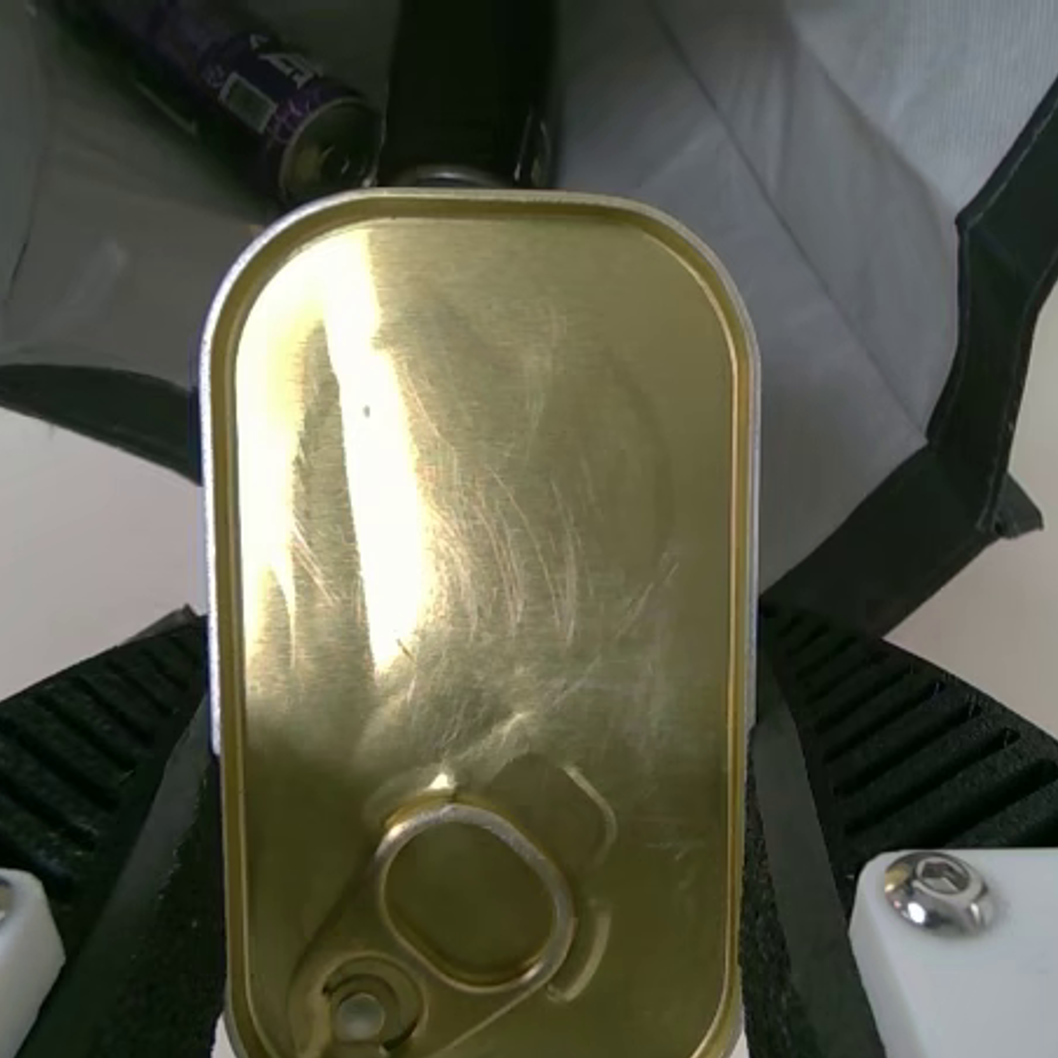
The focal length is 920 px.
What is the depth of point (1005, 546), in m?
0.335
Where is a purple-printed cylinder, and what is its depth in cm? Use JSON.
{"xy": [242, 90], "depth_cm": 33.8}
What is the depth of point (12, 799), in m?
0.079
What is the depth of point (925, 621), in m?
0.323
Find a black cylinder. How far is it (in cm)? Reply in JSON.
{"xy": [469, 97], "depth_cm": 33.6}
